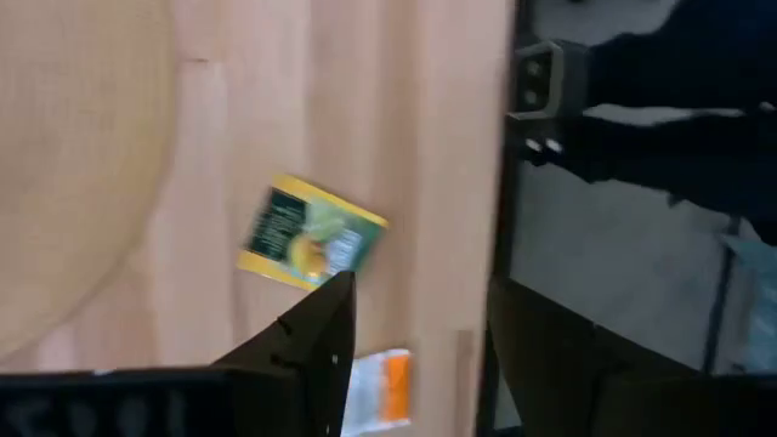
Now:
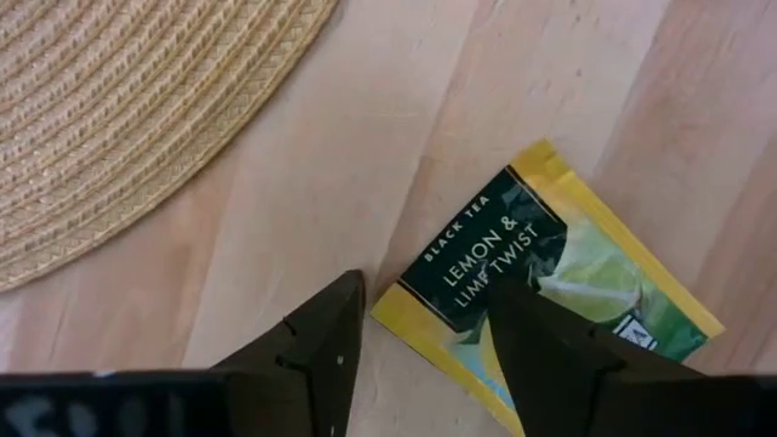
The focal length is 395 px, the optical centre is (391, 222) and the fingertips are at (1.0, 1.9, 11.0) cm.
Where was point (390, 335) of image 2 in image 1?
[253, 274]
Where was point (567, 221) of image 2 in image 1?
[303, 201]
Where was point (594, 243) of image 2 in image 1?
[318, 205]
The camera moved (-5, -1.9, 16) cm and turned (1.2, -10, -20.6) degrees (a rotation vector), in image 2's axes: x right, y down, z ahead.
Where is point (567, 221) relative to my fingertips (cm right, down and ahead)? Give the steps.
Same point in image 1: (303, 201)
Lens distortion: small
Without the rotation = (303, 201) rotated by (-1.2, 10, 20.6) degrees = (383, 193)
Disparity in x = 383 - 567 = -184 px
Pixels from centre = 383 - 391 = -8 px
Depth = (focal length * move right - pixels from centre * move ahead) / disparity = (395 * (-5) - (-8) * 16) / (-184) = (-1975 - (-128)) / (-184) = -1847 / (-184) = 10.0 cm
Right of the camera = (x - centre x) * depth / focal length = (567 - 391) * 10.0 / 395 = 4.5 cm
Down from the camera = (y - centre y) * depth / focal length = (221 - 222) * 10.0 / 395 = 0.0 cm
Offset = (right, down, depth) - fingertips = (4.5, 0.0, 10.0) - (1.0, 1.9, 11.0) = (3.5, -1.9, -1.0) cm
Between the fingers? no
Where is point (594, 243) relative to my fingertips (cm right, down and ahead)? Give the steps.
Same point in image 1: (318, 205)
Lens distortion: small
Without the rotation = (318, 205) rotated by (-1.2, 10, 20.6) degrees = (395, 201)
Disparity in x = 395 - 594 = -199 px
Pixels from centre = 395 - 391 = 4 px
Depth = (focal length * move right - pixels from centre * move ahead) / disparity = (395 * (-5) - 4 * 16) / (-199) = (-1975 - 64) / (-199) = -2039 / (-199) = 10.2 cm
Right of the camera = (x - centre x) * depth / focal length = (594 - 391) * 10.2 / 395 = 5.2 cm
Down from the camera = (y - centre y) * depth / focal length = (243 - 222) * 10.2 / 395 = 0.5 cm
Offset = (right, down, depth) - fingertips = (5.2, 0.5, 10.2) - (1.0, 1.9, 11.0) = (4.2, -1.4, -0.8) cm
Between the fingers? maybe
